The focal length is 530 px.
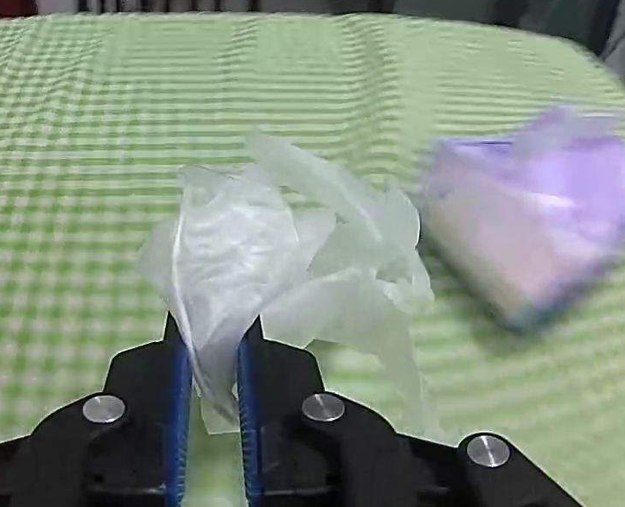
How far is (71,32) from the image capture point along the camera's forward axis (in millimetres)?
414

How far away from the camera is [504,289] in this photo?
25.0cm

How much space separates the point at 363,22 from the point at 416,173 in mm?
244

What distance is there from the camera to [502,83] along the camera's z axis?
1.510ft

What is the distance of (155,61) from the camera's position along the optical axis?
0.395 metres

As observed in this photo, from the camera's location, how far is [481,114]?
1.347 ft

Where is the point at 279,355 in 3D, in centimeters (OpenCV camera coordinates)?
(-0.6, 1.9, 9.9)

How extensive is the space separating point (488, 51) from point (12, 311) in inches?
19.58

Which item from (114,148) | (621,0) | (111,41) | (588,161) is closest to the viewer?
(588,161)

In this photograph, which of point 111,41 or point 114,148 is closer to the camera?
point 114,148

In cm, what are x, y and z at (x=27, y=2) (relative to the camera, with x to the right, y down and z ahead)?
(-82.7, -73.1, 127.7)

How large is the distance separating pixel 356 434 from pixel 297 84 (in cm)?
35.9

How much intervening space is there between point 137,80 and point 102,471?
0.360m

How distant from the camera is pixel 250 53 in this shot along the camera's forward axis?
1.396 ft

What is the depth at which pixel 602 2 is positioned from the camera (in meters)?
2.064

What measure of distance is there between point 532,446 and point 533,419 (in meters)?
0.014

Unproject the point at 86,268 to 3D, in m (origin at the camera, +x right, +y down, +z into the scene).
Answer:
(-0.109, 0.009, 0.245)

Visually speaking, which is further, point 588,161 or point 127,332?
point 588,161

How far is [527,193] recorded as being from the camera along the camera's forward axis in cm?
23.6

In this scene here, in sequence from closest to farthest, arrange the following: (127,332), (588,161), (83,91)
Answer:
(127,332), (588,161), (83,91)

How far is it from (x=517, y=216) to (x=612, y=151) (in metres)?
0.095

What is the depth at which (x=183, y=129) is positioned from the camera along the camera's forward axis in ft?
1.100

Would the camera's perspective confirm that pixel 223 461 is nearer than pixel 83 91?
Yes
